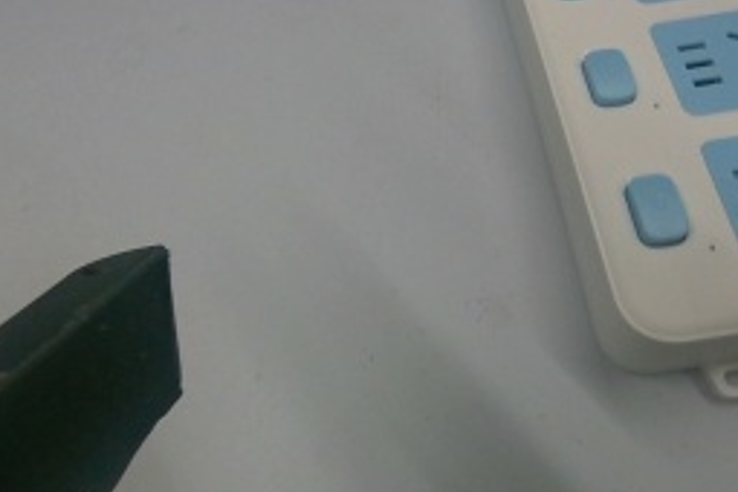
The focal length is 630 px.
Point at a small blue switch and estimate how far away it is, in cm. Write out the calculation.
Pixel: (655, 201)
Endpoints: (632, 219), (682, 202)
Apparent size = sqrt((682 - 632)**2 + (219 - 202)**2) = 53 px
Actual size ~ 1.2 cm
Depth = focal length * actual size / apparent size = 630 * 1.2 / 53 = 14.3 cm
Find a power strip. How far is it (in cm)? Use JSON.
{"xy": [713, 169], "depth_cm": 15.3}
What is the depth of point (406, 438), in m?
0.159
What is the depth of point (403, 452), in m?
0.157
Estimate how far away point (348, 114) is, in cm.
21.2
